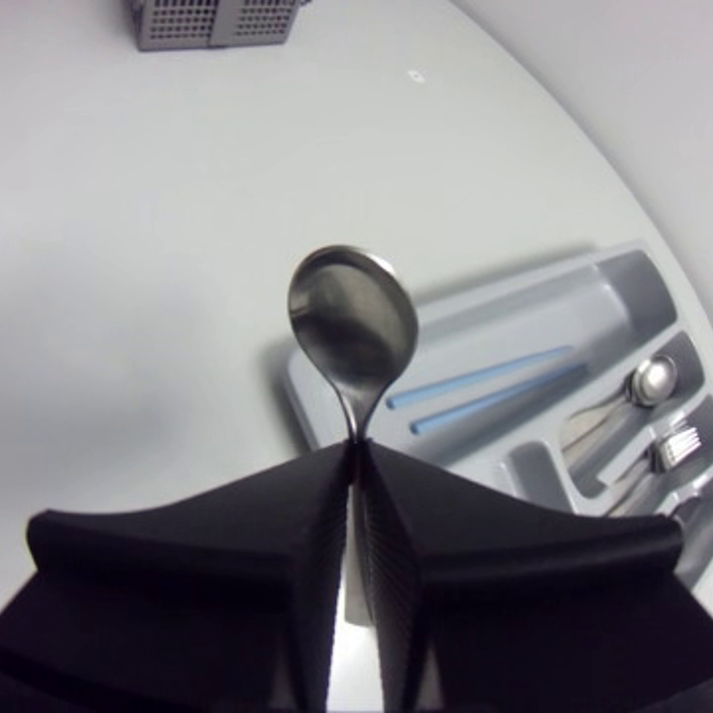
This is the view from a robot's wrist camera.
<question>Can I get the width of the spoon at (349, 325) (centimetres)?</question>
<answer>2.7</answer>
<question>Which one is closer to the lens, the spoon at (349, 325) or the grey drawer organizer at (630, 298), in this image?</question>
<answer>spoon</answer>
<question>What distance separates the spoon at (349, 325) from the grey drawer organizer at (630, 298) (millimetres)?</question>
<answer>387</answer>
